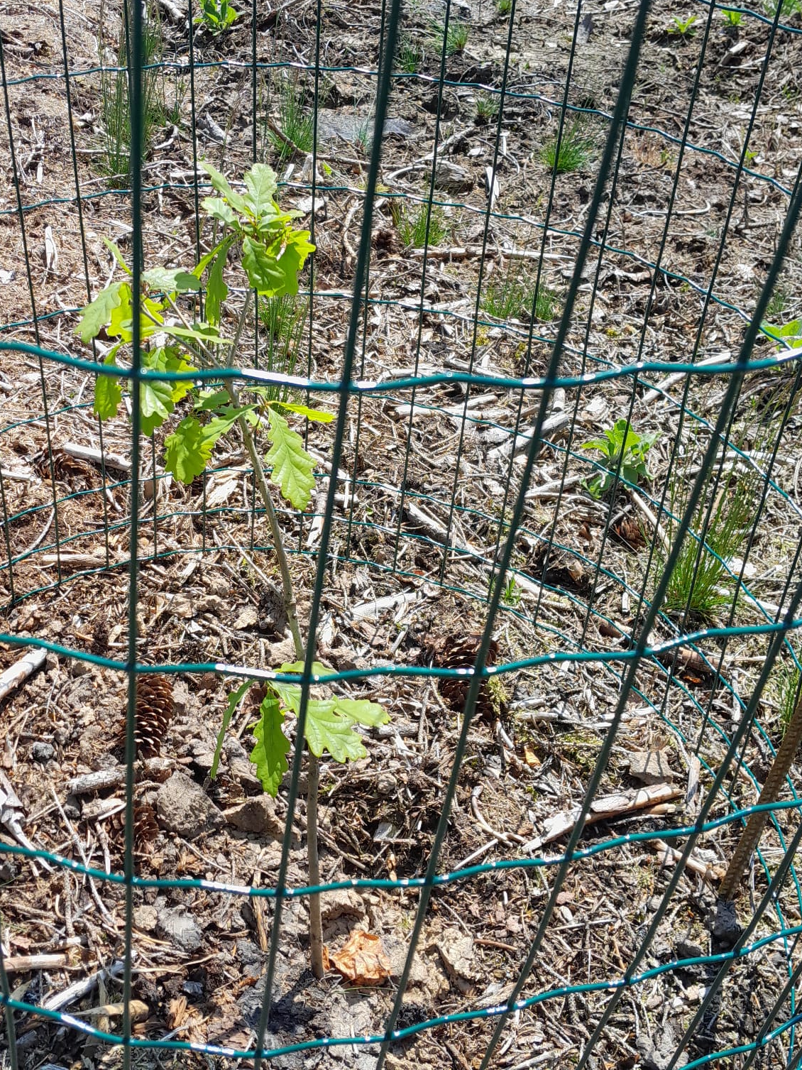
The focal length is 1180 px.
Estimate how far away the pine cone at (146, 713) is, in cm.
225.8
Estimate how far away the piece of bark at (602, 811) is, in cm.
225.2
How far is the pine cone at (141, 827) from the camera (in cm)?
211.3
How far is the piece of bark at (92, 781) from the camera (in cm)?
218.6
